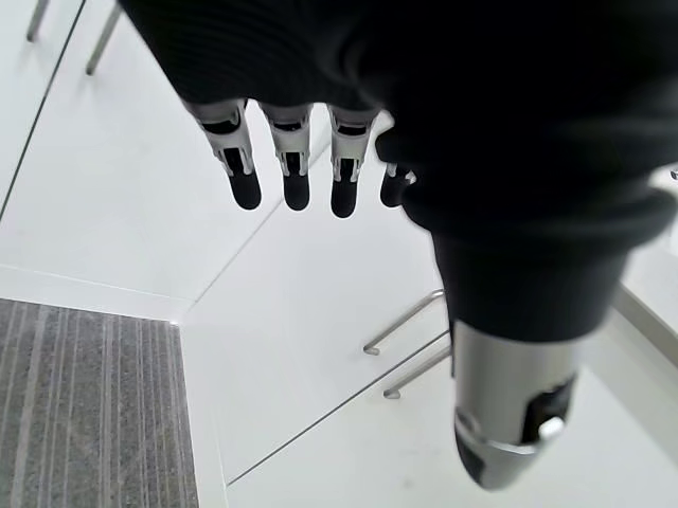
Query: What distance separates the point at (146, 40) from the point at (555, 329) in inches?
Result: 4.1 inches
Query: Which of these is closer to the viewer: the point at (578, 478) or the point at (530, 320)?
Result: the point at (530, 320)
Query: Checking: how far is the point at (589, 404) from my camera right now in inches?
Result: 11.3 inches
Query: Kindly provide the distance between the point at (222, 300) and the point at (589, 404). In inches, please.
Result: 26.4 inches
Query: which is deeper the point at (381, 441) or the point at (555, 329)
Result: the point at (381, 441)
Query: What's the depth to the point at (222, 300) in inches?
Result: 29.3 inches
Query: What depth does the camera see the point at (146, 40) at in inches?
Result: 2.8 inches
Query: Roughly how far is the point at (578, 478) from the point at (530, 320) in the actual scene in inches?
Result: 12.6 inches
